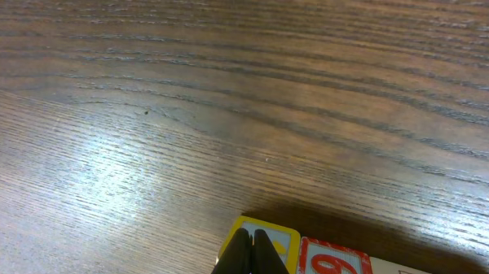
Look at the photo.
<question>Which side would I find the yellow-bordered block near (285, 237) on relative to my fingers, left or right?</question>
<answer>right</answer>
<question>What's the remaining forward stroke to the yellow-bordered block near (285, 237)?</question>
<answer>1.6 centimetres</answer>
